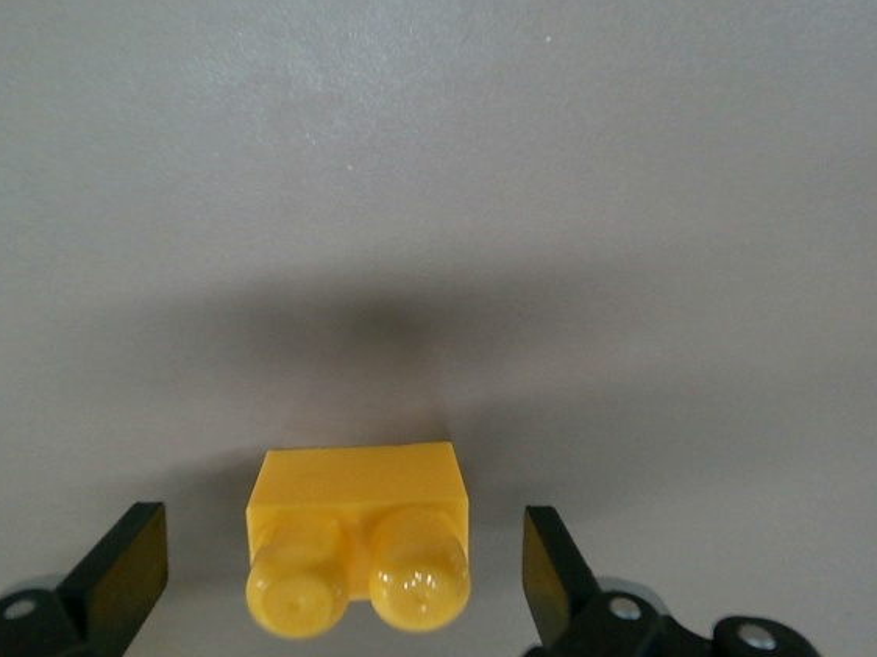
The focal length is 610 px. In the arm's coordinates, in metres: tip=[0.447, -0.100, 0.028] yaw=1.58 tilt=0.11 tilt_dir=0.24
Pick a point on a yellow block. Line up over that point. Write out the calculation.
Yellow block: at (361, 523)
Spot straight below the gripper: (347, 512)
Error right in the picture ≈ 0.004 m
Error up in the picture ≈ -0.002 m
Picture right, in the arm's axes = (cos(yaw), sin(yaw)) = (cos(1.58), sin(1.58)) = (-0.009, 1.000)
Picture up, in the arm's axes = (-sin(yaw), cos(yaw)) = (-1.000, -0.009)
Move = error right × picture right + error up × picture up = 0.004 × (-0.009, 1.000) + (-0.002) × (-1.000, -0.009) = (0.002, 0.004) m
Goal = tip + move = (0.447, -0.100) + (0.002, 0.004) = (0.449, -0.096) m
Distance to move = √(0.002² + 0.004²) = 0.004 m
Lined up before the move (within 0.02 m)? 0.004 < 0.02, so yes
